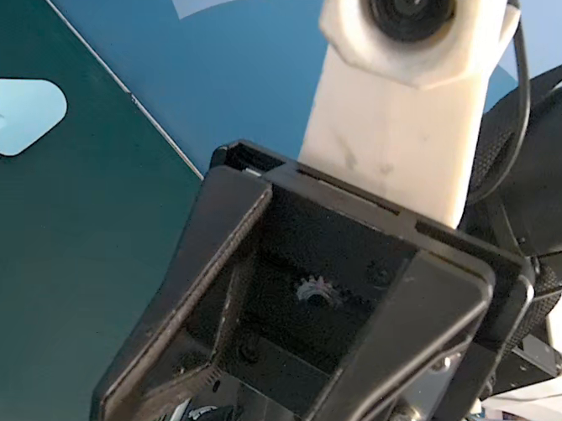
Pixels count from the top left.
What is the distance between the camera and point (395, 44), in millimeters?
139 millimeters
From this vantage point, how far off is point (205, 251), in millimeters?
150 millimeters
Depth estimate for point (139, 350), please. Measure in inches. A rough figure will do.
5 inches
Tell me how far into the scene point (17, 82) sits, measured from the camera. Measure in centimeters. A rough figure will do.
52 centimeters
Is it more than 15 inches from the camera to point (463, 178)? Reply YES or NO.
NO
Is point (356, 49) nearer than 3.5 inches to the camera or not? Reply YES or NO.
NO
